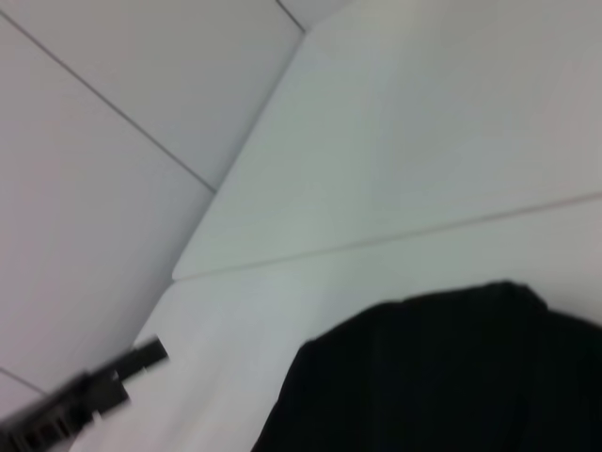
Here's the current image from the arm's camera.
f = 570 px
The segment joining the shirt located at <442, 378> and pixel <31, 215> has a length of 64.7 cm.
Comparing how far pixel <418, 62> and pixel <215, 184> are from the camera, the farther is pixel <215, 184>.
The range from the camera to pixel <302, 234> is 64.8 cm.
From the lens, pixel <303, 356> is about 48.1 cm away.
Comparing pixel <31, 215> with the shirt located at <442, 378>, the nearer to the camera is the shirt located at <442, 378>.
